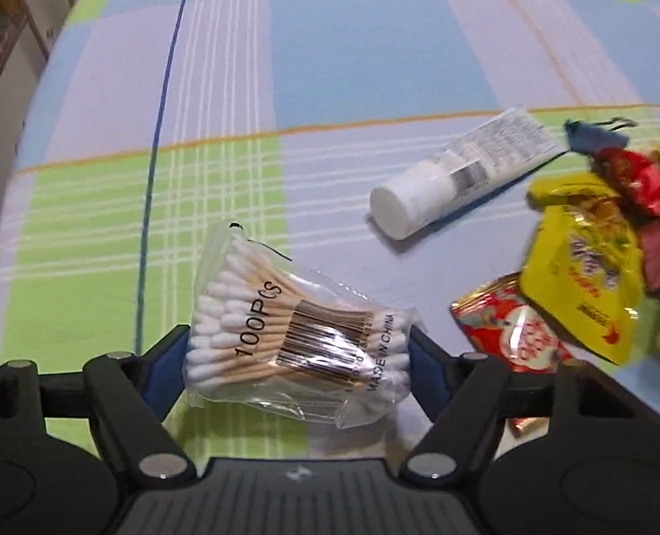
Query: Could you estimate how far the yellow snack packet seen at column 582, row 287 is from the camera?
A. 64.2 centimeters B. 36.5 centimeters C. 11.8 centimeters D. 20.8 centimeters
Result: D. 20.8 centimeters
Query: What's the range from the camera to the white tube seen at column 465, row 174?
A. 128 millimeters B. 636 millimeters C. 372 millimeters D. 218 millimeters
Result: D. 218 millimeters
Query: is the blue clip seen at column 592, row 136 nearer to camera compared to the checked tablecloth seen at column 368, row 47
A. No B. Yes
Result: B. Yes
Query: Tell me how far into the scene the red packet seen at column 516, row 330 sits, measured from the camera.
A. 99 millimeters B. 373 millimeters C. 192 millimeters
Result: C. 192 millimeters
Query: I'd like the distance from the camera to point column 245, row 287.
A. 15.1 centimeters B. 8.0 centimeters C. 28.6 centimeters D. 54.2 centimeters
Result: A. 15.1 centimeters
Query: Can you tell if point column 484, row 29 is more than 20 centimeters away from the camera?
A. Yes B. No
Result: A. Yes
